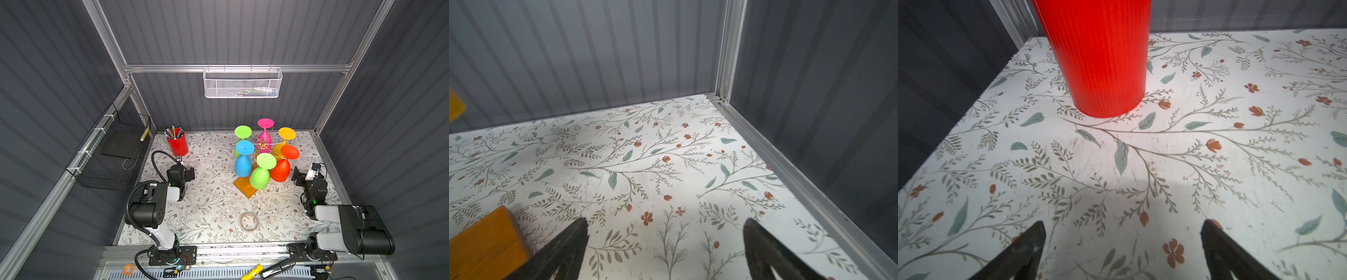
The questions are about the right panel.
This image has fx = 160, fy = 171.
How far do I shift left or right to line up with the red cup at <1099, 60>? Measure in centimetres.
Left: 1.9 cm
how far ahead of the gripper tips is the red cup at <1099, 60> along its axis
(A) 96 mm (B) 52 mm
(A) 96 mm
